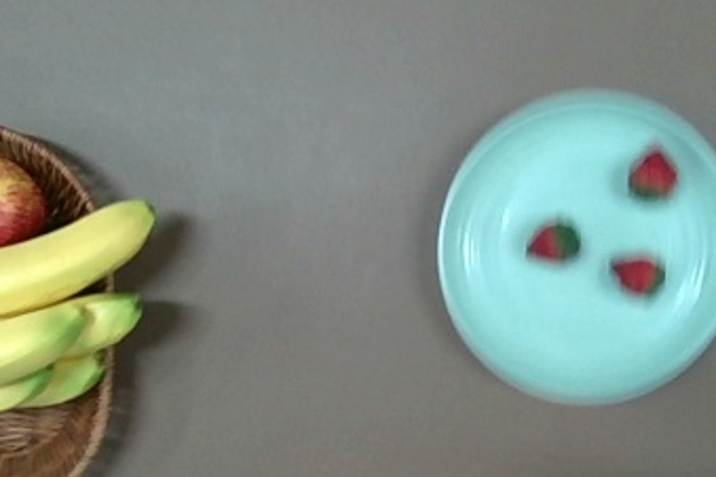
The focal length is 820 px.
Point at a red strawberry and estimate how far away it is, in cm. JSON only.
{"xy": [651, 180], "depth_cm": 53.3}
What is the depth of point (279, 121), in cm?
56.4
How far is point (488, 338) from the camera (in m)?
0.56
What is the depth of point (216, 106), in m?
0.56
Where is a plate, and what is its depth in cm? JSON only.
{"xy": [552, 328], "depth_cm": 56.3}
